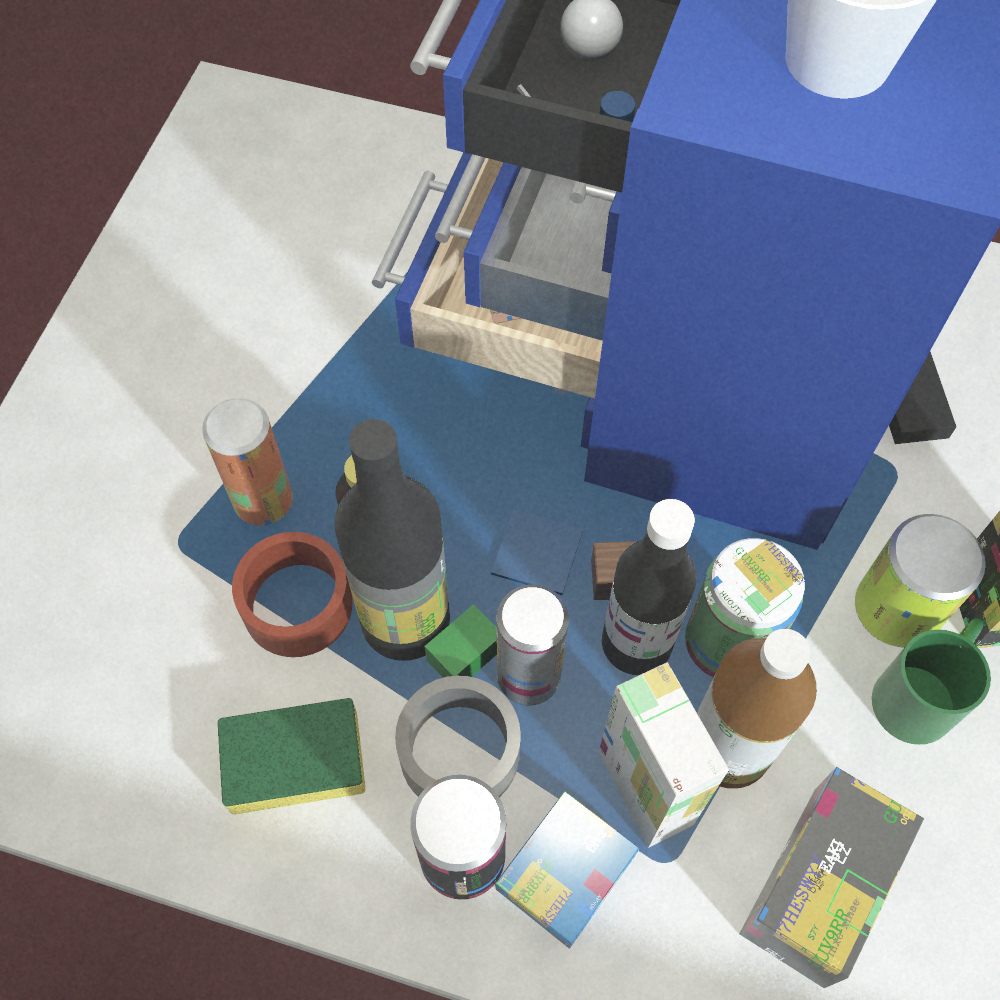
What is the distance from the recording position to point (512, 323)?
3.429ft

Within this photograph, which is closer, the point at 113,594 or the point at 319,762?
the point at 319,762

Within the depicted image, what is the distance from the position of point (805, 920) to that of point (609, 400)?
16.18 inches

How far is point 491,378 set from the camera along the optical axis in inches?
44.90

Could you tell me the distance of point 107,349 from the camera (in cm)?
115.6

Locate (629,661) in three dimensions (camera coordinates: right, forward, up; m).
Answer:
(0.105, 0.981, -0.131)

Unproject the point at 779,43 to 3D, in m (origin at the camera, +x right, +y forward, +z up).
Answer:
(0.170, 0.737, 0.278)

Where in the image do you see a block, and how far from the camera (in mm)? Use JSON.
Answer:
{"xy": [463, 645], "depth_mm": 981}

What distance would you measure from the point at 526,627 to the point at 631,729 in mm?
107

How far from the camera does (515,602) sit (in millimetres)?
891

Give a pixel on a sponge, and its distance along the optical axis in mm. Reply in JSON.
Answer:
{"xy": [290, 756], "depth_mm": 940}

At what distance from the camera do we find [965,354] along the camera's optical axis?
1.154 metres

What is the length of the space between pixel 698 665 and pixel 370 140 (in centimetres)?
66.0

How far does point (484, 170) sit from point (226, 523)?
38.5 cm

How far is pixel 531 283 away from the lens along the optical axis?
90.6cm

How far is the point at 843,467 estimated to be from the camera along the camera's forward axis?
93.5 centimetres

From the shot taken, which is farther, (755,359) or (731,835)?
(731,835)

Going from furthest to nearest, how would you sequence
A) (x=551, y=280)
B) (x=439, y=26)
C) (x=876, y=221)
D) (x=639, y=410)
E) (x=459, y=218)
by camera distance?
(x=459, y=218), (x=639, y=410), (x=551, y=280), (x=439, y=26), (x=876, y=221)

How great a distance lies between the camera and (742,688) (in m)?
0.818
